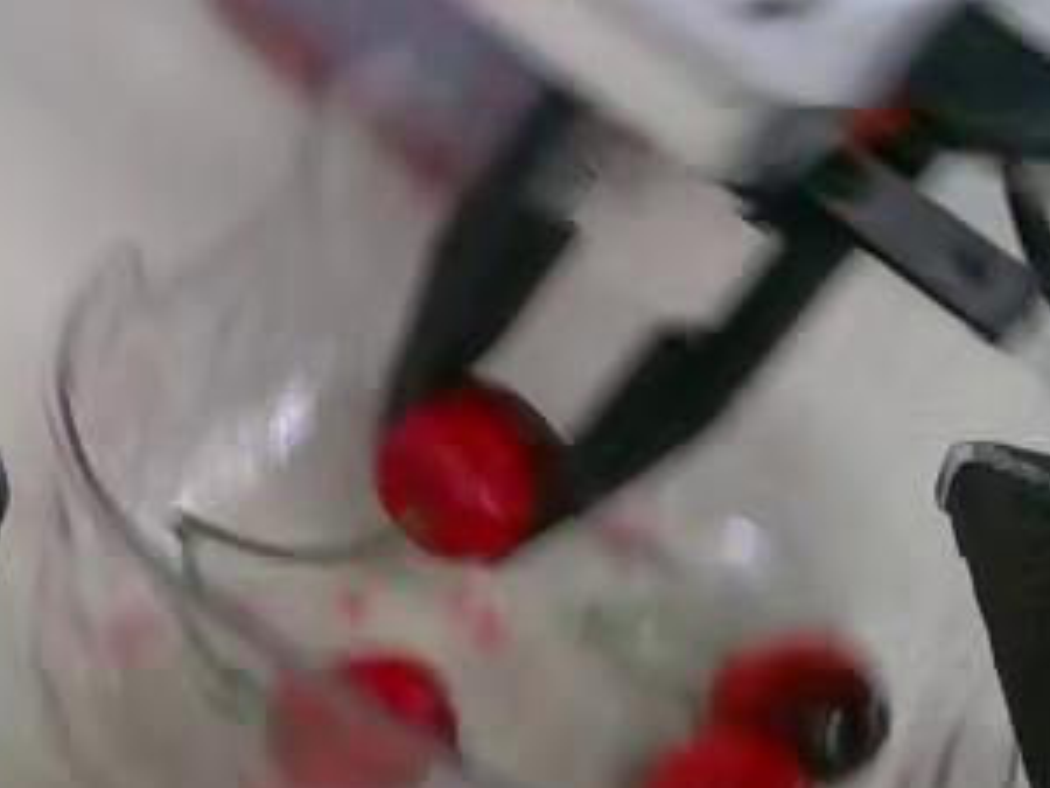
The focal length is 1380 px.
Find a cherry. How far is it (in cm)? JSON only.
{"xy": [796, 688], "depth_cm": 24.0}
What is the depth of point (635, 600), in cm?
25.8
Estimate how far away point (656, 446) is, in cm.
22.9
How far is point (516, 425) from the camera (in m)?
0.233
